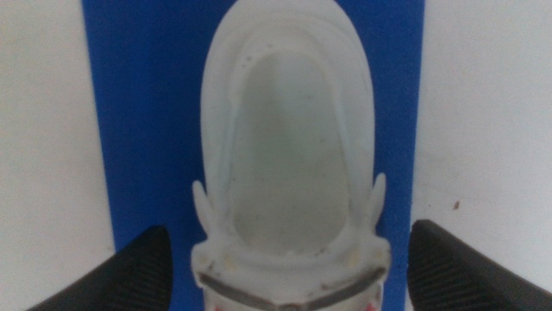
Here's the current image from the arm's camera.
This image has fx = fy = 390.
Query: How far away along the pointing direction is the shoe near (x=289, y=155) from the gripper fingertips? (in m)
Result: Around 0.020 m to go.
